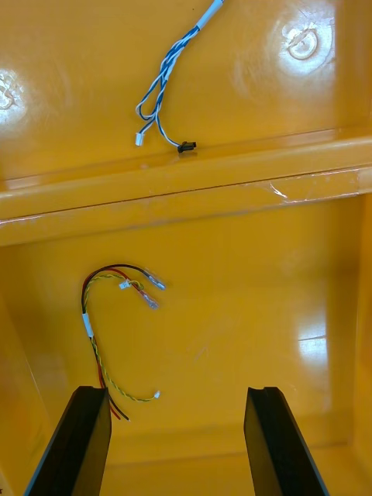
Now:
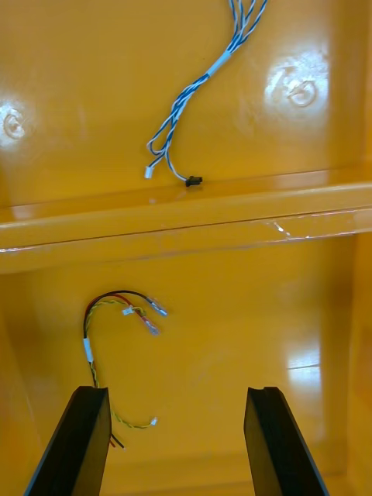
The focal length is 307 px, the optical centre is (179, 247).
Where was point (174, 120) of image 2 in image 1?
[164, 80]
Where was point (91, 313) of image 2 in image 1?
[88, 288]
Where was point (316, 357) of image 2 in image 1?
[322, 329]
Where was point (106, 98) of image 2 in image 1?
[90, 59]
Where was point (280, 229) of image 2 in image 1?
[277, 192]
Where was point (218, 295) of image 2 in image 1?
[217, 267]
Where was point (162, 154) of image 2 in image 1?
[152, 119]
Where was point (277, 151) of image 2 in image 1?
[276, 110]
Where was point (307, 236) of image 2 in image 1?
[305, 199]
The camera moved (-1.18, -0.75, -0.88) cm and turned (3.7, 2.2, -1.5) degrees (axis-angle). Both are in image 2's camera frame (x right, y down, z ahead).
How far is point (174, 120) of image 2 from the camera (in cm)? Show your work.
Same point in image 1: (164, 80)
Lens distortion: small
Corrected for the turn = (164, 80) rotated by (-3.7, -2.2, 1.5) degrees = (157, 104)
Parallax in x = 157 - 174 = -17 px
Pixels from centre = 157 - 179 = -22 px
Depth = (focal length * move right - pixels from centre * move ahead) / parallax = (307 * (-1.18) - (-22) * (-0.88)) / (-17) = (-362.26 - 19.36) / (-17) = -381.62 / (-17) = 22.4 cm
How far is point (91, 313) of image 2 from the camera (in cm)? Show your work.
Same point in image 1: (88, 288)
Lens distortion: small
Corrected for the turn = (88, 288) rotated by (-3.7, -2.2, 1.5) degrees = (73, 306)
Parallax in x = 73 - 91 = -18 px
Pixels from centre = 73 - 179 = -106 px
Depth = (focal length * move right - pixels from centre * move ahead) / parallax = (307 * (-1.18) - (-106) * (-0.88)) / (-18) = (-362.26 - 93.28) / (-18) = -455.54 / (-18) = 25.3 cm
